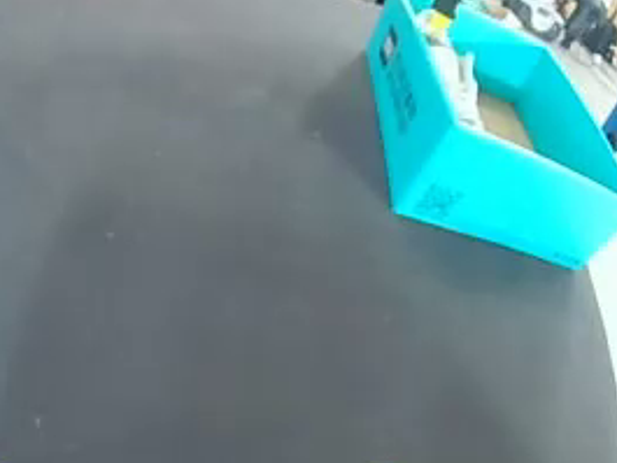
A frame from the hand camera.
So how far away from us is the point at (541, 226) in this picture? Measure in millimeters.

Approximately 552 mm.

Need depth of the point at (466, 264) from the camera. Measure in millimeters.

Approximately 544 mm.

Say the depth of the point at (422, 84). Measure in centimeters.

Approximately 53.2 cm.

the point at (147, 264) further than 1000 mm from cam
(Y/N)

N.

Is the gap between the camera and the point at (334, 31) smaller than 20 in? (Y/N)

N.

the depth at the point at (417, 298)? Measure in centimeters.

Approximately 48.8 cm.

